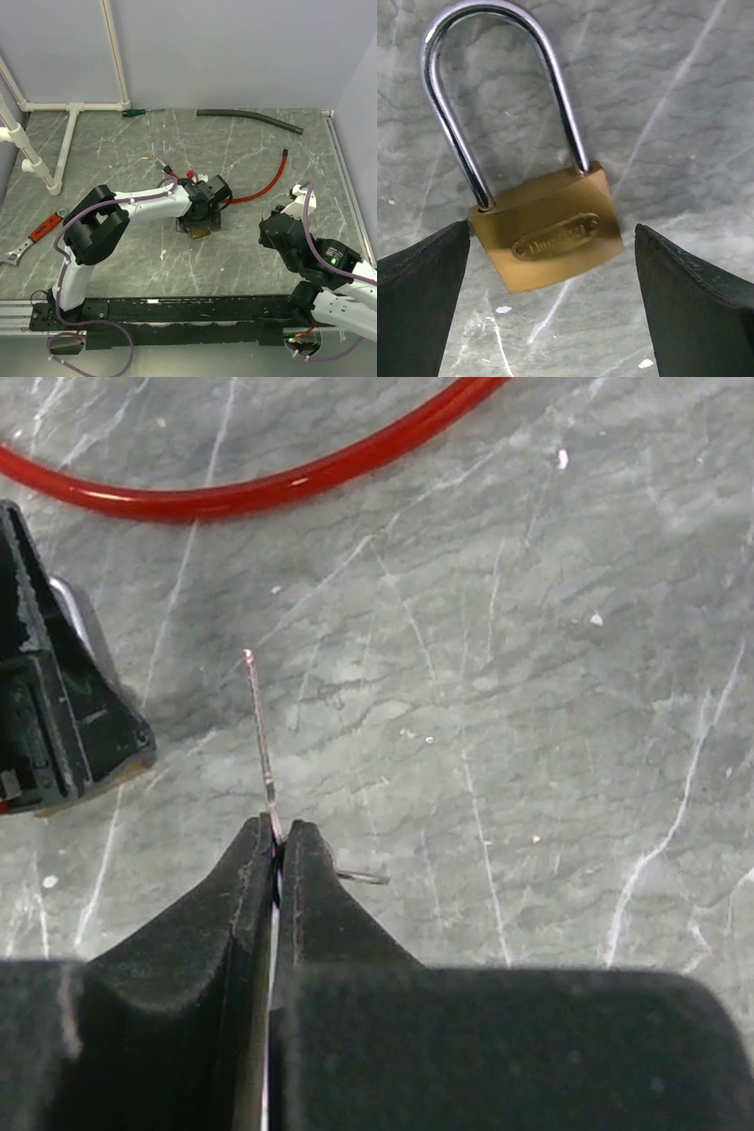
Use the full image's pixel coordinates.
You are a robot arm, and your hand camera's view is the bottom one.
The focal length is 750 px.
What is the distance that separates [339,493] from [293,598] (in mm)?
50

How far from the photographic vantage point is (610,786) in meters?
0.290

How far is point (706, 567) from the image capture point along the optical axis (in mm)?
290

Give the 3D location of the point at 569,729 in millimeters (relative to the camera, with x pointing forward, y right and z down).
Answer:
(295, 73, -9)

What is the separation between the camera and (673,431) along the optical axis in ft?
0.975

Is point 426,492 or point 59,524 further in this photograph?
point 59,524

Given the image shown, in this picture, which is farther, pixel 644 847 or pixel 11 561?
pixel 644 847

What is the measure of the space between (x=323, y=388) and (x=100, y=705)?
17.5 cm

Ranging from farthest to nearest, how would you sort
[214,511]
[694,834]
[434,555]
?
1. [214,511]
2. [434,555]
3. [694,834]

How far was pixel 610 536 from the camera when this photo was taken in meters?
0.298

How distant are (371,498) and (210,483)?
7.9 centimetres

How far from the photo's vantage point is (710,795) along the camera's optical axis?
0.282 m

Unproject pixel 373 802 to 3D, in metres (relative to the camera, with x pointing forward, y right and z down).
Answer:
(0.309, -0.002, 0.020)

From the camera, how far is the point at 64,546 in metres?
0.356

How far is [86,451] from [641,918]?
32.8 centimetres

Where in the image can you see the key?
(259, 722)

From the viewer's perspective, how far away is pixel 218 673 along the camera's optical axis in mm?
330

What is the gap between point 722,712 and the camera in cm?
28.4
